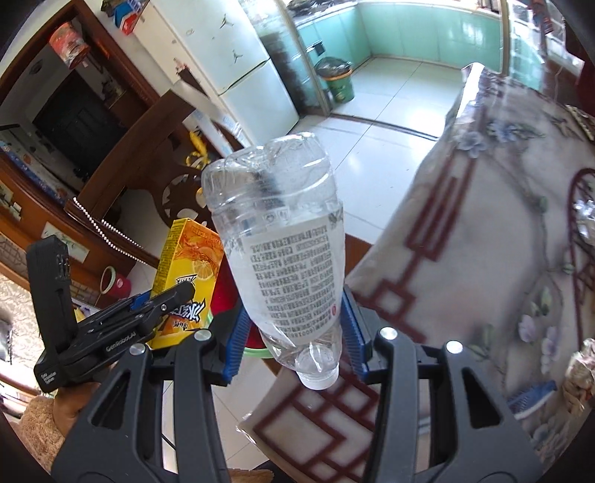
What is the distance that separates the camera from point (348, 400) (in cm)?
17.4

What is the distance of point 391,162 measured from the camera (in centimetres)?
120.6

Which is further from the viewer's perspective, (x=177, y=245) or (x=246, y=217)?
(x=177, y=245)

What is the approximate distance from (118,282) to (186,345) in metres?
2.031

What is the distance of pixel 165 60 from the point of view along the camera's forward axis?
1.035 m

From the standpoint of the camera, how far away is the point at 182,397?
46 millimetres

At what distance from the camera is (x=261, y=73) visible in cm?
126.3

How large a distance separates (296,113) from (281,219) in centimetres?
186.0

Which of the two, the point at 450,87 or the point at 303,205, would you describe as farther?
the point at 450,87

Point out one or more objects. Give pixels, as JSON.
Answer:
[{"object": "crumpled clear bottle", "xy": [279, 237]}]

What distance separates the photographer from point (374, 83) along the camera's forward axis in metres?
1.696

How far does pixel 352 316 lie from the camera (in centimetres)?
9.0

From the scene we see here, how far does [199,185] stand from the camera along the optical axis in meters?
0.510

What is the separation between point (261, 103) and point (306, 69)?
415 mm

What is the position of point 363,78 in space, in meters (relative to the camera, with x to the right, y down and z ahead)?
(0.652, -1.504, 1.794)

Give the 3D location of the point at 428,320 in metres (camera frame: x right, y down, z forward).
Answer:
(0.130, 0.085, 0.185)

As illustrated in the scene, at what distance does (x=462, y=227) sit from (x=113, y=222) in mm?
3201

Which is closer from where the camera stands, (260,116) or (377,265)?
(377,265)
